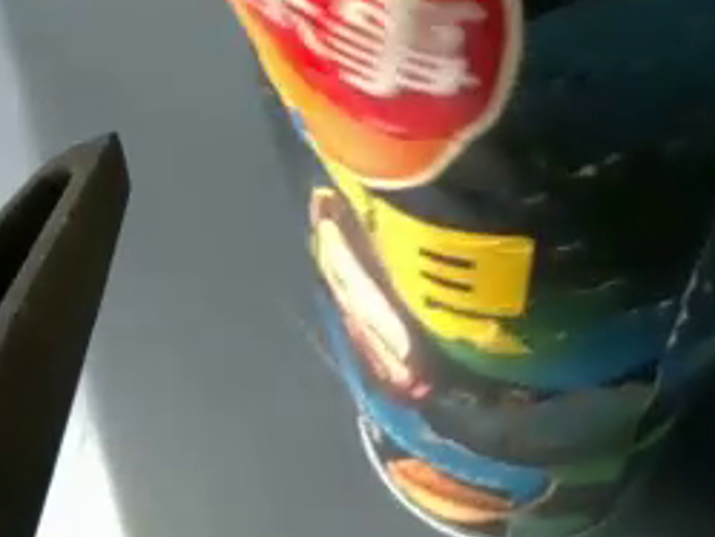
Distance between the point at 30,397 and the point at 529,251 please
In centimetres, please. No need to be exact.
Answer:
5 centimeters.
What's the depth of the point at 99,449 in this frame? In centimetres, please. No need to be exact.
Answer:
24 centimeters.
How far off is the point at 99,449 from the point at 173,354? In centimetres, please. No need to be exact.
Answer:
3 centimeters.
